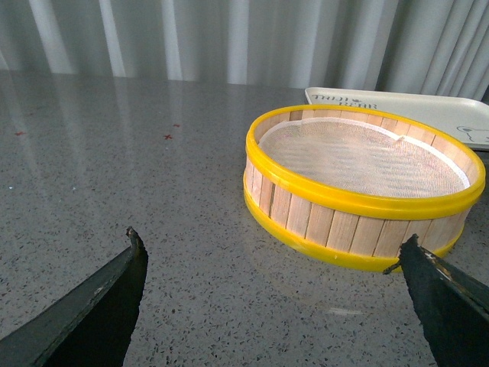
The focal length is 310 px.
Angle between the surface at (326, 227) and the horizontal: 90 degrees
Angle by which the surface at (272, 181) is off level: 87 degrees
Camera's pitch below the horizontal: 31 degrees
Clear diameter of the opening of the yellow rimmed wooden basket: 213 millimeters
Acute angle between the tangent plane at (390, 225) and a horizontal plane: 89 degrees
